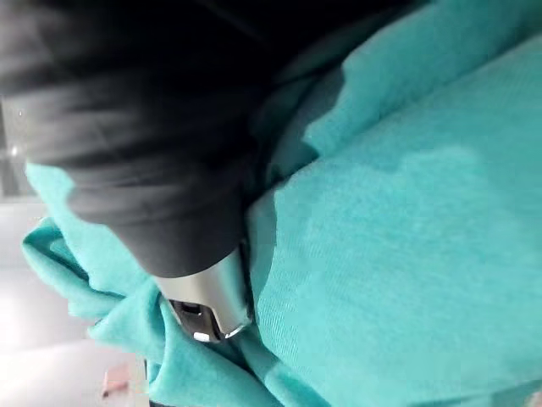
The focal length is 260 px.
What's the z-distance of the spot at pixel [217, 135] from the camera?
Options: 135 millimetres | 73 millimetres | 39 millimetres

73 millimetres

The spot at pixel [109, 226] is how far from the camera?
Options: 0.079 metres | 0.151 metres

0.079 metres

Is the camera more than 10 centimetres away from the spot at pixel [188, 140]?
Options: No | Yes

No

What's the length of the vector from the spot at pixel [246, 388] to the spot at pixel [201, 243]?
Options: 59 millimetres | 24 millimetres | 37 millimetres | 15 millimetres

59 millimetres

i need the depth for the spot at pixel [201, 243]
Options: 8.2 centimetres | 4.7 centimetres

8.2 centimetres

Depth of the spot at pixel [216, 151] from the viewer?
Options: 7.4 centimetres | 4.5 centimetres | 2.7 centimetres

7.4 centimetres

